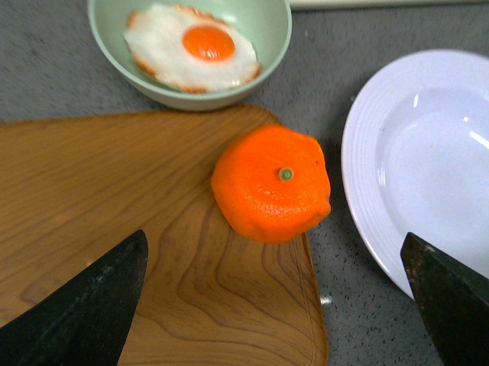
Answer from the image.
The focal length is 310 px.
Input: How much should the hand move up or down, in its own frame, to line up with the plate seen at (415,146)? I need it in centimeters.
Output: Down by 3.1 centimetres.
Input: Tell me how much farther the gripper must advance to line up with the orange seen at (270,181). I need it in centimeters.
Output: 6.7 centimetres.
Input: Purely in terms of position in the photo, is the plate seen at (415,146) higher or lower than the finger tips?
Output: Higher.
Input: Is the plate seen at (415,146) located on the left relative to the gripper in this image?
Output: No.
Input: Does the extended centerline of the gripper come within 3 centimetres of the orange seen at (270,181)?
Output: Yes.
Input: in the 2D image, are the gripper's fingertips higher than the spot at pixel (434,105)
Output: No.
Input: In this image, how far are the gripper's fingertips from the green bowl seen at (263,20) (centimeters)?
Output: 19.9 centimetres.
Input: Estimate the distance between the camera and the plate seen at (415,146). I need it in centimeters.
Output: 25.6 centimetres.
